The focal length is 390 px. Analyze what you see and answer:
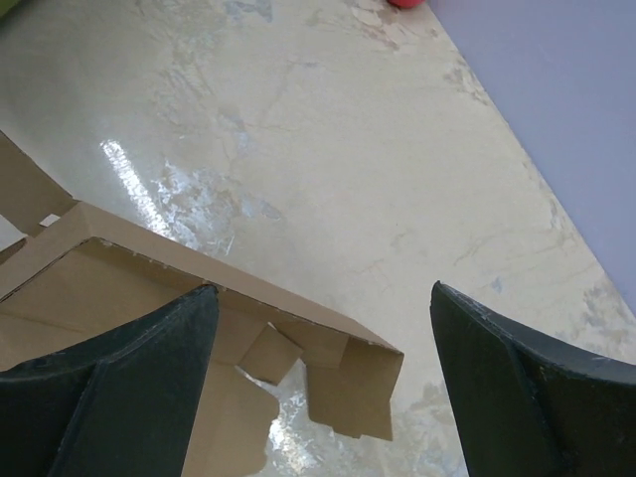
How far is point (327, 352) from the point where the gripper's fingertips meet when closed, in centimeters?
19.1

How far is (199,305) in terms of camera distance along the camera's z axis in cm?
12.7

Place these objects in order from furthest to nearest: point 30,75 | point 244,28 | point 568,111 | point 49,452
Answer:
point 568,111
point 244,28
point 30,75
point 49,452

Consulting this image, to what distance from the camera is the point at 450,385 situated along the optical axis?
125mm

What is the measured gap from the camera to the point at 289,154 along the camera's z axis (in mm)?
403

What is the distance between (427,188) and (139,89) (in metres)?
0.318

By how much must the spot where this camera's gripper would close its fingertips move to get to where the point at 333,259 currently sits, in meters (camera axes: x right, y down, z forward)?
(0.009, -0.003, 0.239)

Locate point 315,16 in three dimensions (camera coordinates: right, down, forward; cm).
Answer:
(-1.3, -27.4, 46.7)

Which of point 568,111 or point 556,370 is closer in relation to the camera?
point 556,370

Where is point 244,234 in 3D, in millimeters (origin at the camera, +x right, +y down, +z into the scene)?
(-75, -10, 364)

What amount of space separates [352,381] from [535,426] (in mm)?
244

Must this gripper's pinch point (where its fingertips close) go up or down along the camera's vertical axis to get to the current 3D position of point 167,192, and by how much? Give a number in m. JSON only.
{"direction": "up", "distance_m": 0.065}

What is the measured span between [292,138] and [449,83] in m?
0.250

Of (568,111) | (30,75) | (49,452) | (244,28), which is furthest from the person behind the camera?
(568,111)

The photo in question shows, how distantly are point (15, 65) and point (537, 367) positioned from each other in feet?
1.435

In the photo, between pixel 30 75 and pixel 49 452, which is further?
pixel 30 75

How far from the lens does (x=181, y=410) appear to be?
11.2 centimetres

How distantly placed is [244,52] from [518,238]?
0.390 m

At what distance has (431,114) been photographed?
0.491 metres

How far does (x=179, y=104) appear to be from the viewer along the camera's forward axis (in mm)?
374

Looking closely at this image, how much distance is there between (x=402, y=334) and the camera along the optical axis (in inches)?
15.50

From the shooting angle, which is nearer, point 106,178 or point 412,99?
point 106,178

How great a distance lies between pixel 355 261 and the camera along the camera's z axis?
397 mm

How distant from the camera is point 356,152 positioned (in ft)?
1.422

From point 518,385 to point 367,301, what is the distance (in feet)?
1.015

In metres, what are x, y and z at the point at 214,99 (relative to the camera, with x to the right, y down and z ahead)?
(-0.112, -0.145, 0.389)

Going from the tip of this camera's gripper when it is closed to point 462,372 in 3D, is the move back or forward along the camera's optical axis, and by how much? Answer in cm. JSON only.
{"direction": "back", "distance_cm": 3.5}
